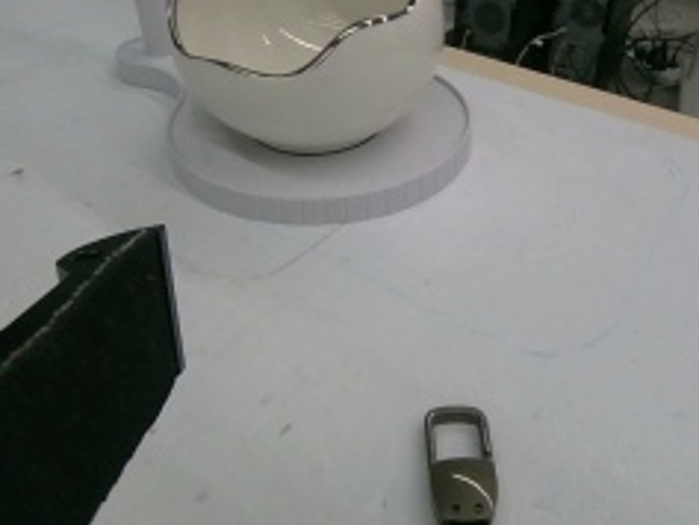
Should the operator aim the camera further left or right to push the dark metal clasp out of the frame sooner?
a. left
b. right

a. left

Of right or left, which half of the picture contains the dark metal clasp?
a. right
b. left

a. right

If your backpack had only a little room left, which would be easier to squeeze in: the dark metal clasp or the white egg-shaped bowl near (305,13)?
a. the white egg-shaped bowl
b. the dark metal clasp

b. the dark metal clasp

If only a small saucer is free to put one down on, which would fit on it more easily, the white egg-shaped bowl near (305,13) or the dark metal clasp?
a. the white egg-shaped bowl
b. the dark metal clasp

b. the dark metal clasp

